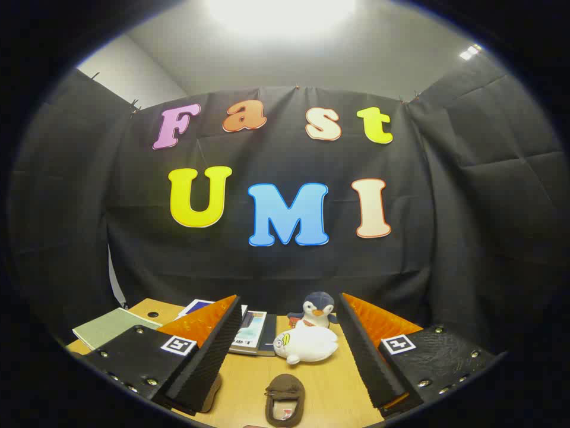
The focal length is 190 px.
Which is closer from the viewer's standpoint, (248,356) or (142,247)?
(248,356)

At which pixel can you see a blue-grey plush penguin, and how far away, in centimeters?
[317, 309], 49.6 centimeters

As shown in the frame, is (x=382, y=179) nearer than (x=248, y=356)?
No

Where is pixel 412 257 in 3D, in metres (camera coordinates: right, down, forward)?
(0.547, 0.215, 0.671)

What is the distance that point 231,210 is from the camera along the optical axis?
755 mm

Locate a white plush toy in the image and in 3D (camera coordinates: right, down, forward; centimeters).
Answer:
(305, 345), at (5.0, 40.0, 38.8)

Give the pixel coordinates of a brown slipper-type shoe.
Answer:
[283, 400]

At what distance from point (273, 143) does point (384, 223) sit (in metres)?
0.592

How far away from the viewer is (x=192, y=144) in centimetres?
76.3

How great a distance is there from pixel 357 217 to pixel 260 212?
382mm

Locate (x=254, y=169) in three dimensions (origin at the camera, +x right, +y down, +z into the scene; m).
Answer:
(-0.125, -0.205, 0.752)

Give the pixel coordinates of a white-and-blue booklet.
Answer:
(197, 307)

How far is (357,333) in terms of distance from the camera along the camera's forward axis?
0.280ft

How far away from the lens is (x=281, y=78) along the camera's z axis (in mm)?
1156

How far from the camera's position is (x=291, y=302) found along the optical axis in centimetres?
73.1

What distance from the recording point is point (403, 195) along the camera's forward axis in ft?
2.259

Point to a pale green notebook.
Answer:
(111, 326)

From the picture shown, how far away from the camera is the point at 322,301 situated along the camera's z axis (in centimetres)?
50.1

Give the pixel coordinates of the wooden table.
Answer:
(322, 386)

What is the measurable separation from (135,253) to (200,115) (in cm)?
86.7

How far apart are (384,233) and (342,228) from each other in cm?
18.3

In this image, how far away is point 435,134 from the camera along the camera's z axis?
565 mm
